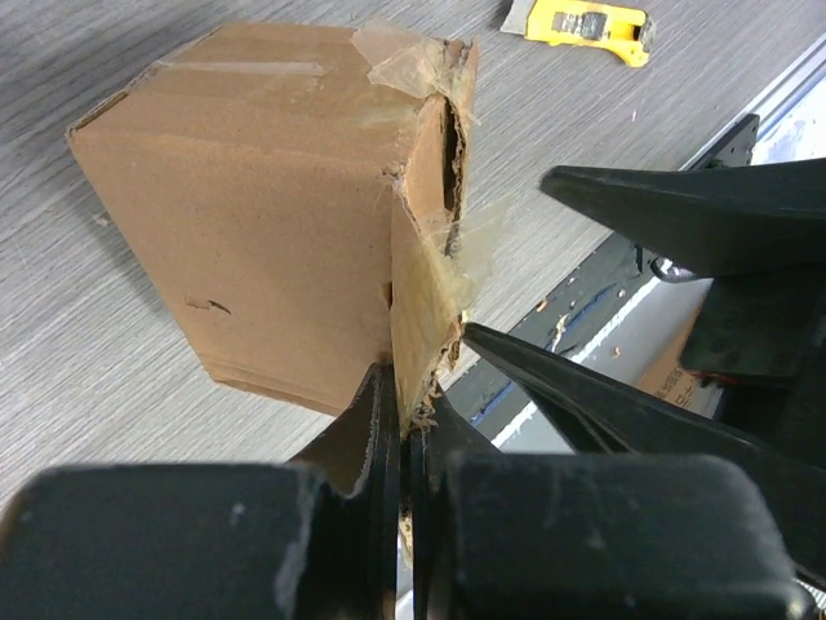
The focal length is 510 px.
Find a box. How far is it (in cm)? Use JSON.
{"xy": [276, 168], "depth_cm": 11.4}
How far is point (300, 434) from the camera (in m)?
0.313
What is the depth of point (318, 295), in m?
0.142
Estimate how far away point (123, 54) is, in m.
0.176
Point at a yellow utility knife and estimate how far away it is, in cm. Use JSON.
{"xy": [621, 31], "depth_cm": 32.6}
